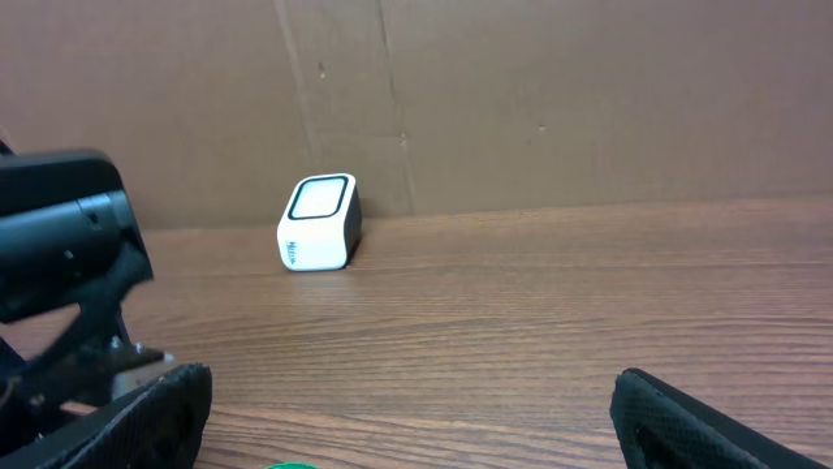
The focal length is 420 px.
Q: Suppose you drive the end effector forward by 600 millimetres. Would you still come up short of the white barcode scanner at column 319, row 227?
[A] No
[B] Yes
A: [A]
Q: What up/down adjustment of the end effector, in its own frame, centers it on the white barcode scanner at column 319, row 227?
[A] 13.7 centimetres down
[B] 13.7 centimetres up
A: [A]
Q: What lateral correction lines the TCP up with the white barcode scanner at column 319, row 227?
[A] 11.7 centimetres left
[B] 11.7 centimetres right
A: [A]
